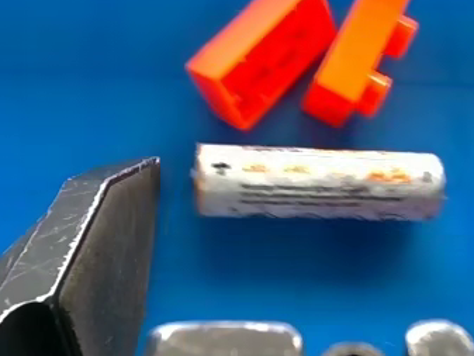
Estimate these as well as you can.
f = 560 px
From the image, estimate how long the single grey battery really is. Roughly is fine. Reply in plain English. It comes to about 2 inches.
Range to the single grey battery? Roughly is fine. Reply in plain English. It's 5 inches away.
